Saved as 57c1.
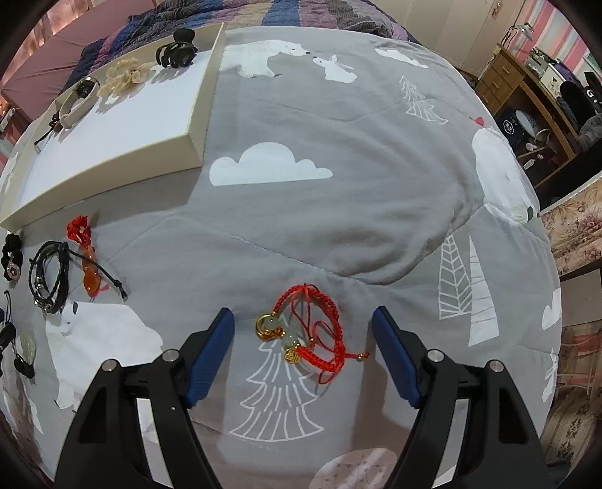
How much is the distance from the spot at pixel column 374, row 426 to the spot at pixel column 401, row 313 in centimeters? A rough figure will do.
7 cm
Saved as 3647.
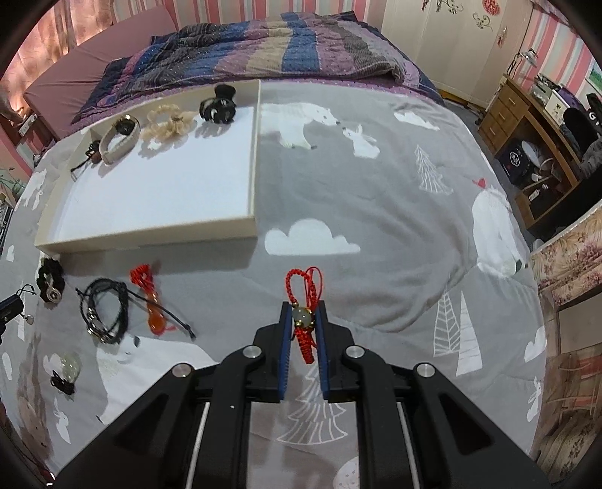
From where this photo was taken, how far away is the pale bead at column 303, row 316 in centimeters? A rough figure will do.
11 cm
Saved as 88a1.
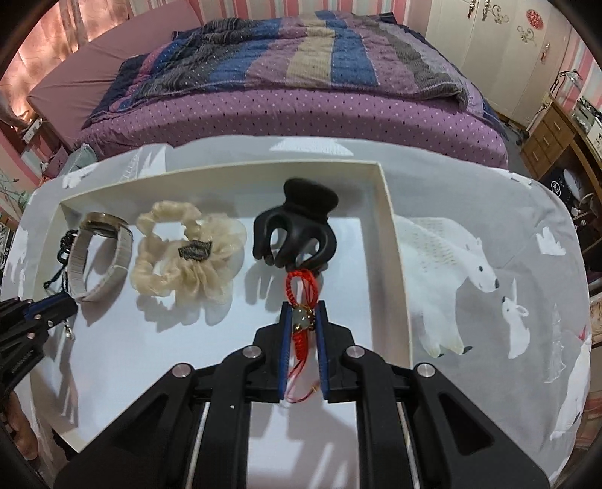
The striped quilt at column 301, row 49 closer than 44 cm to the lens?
No
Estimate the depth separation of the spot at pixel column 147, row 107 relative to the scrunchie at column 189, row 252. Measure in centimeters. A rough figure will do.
60 cm
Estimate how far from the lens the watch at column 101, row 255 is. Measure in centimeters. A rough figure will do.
15 cm
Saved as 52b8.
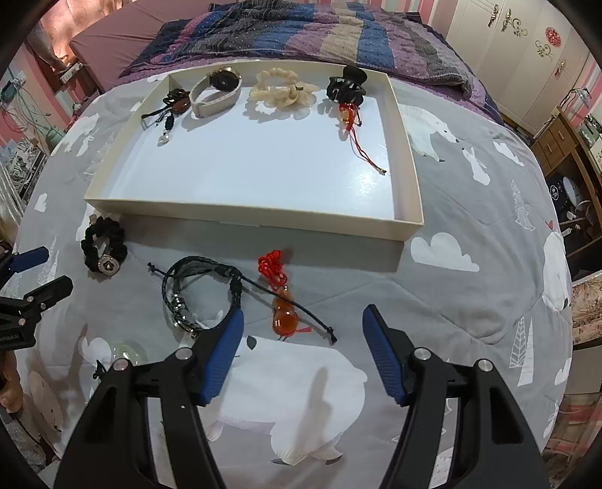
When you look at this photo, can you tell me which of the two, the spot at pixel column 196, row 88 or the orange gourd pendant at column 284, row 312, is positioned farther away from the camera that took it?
The spot at pixel column 196, row 88
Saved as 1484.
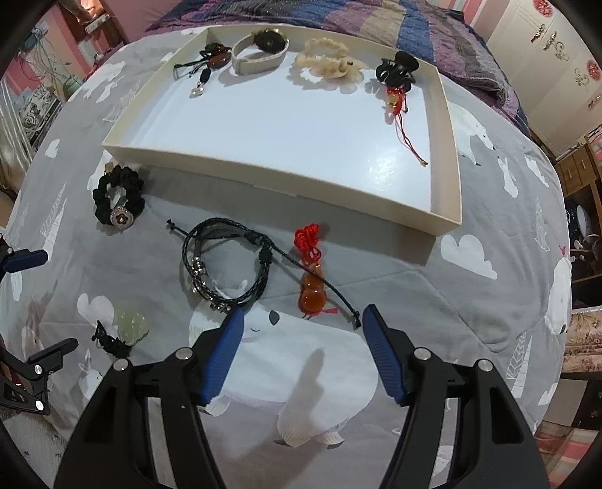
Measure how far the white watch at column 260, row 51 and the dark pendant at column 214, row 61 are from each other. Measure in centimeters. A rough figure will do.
6 cm
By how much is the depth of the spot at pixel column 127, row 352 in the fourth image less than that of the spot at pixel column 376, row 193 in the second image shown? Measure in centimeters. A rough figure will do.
8 cm
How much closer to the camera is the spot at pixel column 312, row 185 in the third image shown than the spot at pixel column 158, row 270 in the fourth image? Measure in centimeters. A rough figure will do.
5 cm
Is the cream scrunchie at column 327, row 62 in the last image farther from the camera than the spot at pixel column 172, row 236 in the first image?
Yes
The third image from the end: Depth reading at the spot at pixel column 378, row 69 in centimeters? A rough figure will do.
65 cm
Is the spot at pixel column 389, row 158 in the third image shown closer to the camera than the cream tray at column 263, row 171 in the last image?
No
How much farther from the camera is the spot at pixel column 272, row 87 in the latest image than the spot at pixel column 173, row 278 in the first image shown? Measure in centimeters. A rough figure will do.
8 cm
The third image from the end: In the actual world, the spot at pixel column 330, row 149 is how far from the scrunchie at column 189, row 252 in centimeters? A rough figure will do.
14 cm
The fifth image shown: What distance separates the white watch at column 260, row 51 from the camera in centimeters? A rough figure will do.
22 cm
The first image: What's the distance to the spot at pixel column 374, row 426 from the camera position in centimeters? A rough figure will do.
10 cm
